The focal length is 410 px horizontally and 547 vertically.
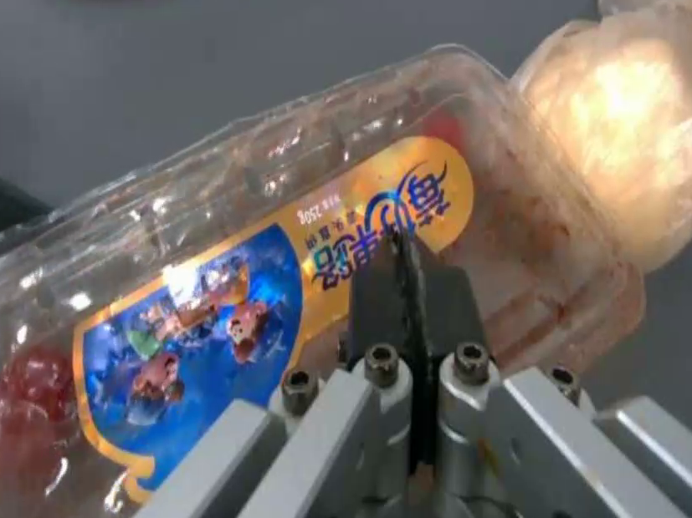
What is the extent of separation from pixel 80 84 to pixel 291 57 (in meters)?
0.110

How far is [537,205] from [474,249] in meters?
0.025

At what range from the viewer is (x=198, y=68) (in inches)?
8.54

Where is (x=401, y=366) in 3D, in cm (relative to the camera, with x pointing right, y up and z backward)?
(1.3, -1.8, -9.2)

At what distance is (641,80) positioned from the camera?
0.132 metres

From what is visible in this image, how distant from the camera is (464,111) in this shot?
6.02 inches

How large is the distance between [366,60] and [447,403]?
0.163 metres

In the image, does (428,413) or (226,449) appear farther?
(428,413)

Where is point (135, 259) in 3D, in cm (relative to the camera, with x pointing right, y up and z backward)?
(-7.0, 0.0, -13.7)

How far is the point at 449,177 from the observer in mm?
142

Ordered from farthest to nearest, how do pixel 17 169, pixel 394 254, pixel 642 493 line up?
pixel 17 169 > pixel 394 254 > pixel 642 493

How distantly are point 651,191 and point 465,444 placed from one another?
0.106 meters

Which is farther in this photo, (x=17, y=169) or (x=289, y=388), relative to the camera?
(x=17, y=169)

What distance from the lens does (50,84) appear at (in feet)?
0.713

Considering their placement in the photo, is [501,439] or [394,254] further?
[394,254]

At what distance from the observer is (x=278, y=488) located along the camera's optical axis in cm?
6.1

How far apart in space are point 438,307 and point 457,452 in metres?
0.028

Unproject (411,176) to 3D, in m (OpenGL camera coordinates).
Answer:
(0.023, 0.022, -0.141)

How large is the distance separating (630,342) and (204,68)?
21.6 cm

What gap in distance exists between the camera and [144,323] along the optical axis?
124mm

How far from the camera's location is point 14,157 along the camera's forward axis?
0.641 ft

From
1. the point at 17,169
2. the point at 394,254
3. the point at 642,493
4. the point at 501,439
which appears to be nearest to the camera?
the point at 642,493

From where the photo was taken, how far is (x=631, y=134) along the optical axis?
13.3cm
